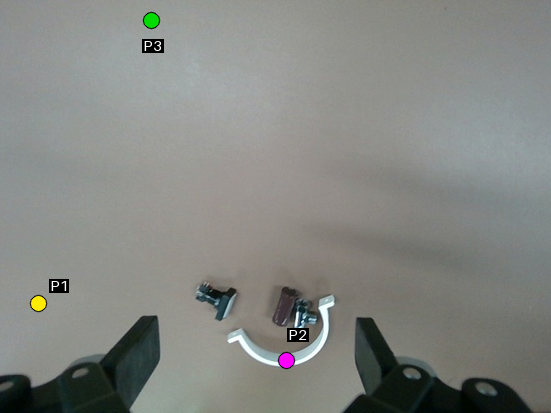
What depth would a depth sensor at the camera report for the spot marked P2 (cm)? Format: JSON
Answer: {"estimate_cm": 58.6}
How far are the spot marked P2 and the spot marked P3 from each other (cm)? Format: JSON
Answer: {"estimate_cm": 58.8}
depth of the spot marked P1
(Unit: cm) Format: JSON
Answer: {"estimate_cm": 61.5}
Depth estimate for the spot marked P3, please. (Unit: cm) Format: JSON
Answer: {"estimate_cm": 48.3}
